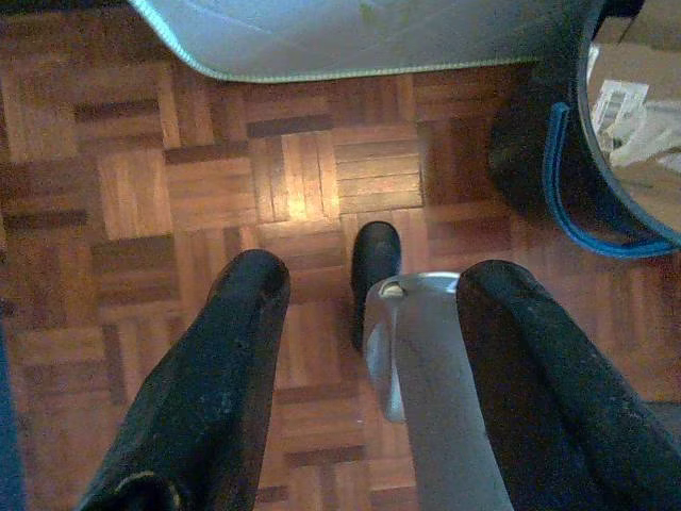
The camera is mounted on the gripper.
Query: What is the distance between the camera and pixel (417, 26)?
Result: ~0.485 metres
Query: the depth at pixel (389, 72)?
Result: ~0.604 metres
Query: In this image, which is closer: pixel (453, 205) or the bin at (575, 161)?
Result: The bin at (575, 161)
